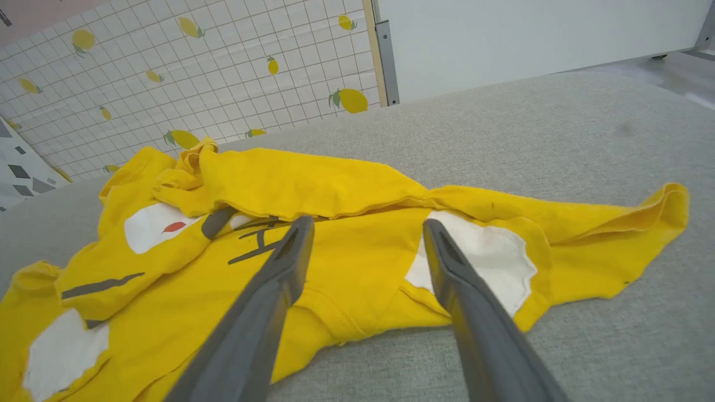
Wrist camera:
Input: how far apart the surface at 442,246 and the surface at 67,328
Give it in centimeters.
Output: 26 cm
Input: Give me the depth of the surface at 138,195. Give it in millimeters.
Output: 260 mm
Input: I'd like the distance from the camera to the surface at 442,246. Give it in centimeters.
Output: 9 cm
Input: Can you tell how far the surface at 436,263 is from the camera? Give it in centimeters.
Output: 9 cm
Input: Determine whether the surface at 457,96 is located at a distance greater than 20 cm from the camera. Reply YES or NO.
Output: YES
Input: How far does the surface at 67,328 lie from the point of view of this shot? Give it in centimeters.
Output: 18 cm
